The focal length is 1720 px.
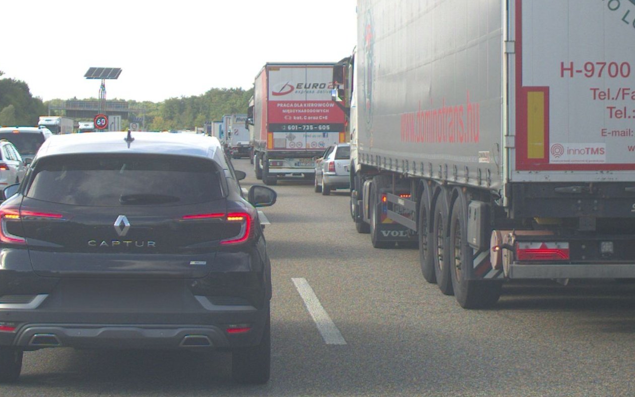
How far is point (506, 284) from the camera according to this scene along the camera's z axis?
1497 cm

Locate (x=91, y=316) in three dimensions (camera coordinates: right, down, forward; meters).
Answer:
(-1.30, 0.67, 9.81)

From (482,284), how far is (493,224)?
0.92 metres

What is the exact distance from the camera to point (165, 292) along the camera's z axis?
9984mm

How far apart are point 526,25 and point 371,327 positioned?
2959 millimetres

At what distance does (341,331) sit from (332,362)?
1.78 metres

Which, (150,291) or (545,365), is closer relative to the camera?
(150,291)

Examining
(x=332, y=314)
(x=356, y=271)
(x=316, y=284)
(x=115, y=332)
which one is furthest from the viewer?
(x=356, y=271)

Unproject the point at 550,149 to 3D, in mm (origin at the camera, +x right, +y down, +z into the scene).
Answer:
(1693, -356, 12549)

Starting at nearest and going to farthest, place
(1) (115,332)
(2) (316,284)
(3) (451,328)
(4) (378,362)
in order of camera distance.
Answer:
(1) (115,332)
(4) (378,362)
(3) (451,328)
(2) (316,284)

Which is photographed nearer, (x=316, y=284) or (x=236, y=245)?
(x=236, y=245)

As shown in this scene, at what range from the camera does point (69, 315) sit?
9.84m

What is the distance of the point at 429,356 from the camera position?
12401 millimetres

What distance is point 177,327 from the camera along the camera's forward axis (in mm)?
9852

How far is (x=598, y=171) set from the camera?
1261 cm

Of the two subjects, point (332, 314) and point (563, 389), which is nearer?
point (563, 389)

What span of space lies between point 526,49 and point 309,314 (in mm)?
3554

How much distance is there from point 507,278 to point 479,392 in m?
4.51

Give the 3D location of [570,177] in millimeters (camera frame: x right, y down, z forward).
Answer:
(1862, -155, 12710)

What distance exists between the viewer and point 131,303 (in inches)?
391

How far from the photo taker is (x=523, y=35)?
12.5 meters

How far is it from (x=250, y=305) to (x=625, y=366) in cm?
329

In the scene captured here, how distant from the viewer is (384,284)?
59.7ft
